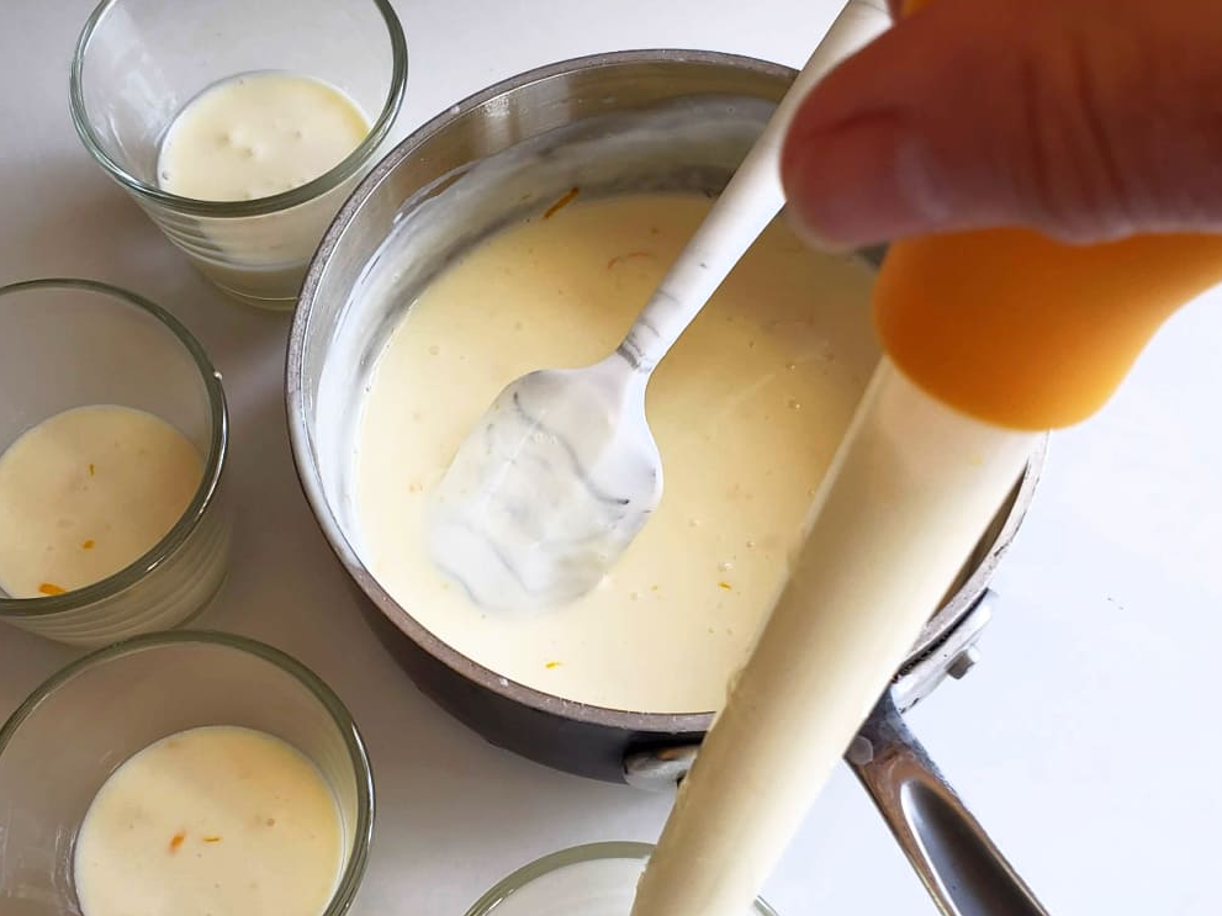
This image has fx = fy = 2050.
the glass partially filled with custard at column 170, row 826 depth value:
41.7 cm
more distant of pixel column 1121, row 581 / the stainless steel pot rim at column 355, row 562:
pixel column 1121, row 581
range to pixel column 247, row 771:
42.3 cm
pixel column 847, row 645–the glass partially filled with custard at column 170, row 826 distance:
18.5 cm
